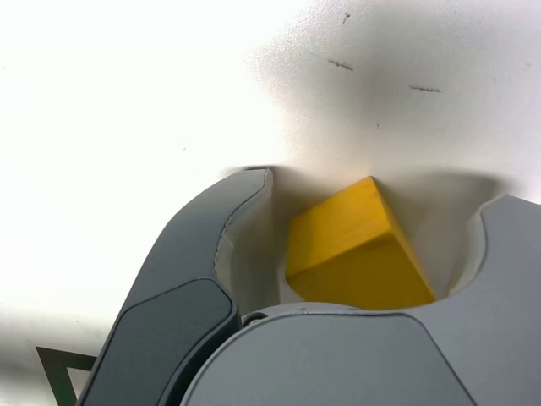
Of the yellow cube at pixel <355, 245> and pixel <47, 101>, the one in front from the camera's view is the yellow cube at pixel <355, 245>.
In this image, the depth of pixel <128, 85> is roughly 12.8 centimeters.
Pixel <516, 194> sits 13.0 centimeters from the camera.
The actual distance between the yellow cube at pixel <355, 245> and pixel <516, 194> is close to 7.4 centimeters.
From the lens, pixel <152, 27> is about 11.7 centimeters away.
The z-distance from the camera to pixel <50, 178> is 15.3 centimeters.
